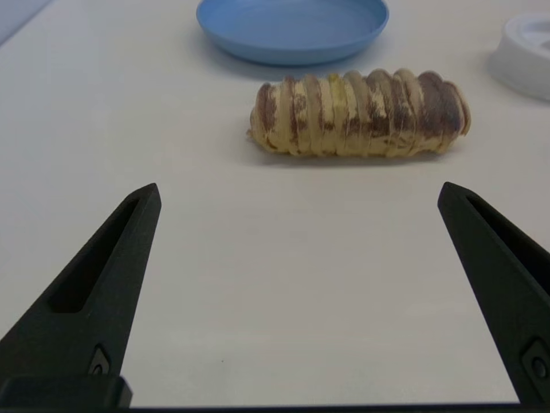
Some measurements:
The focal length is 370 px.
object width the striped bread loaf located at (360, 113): 60 millimetres.
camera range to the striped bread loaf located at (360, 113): 239 millimetres.
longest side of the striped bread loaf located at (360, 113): 151 millimetres.
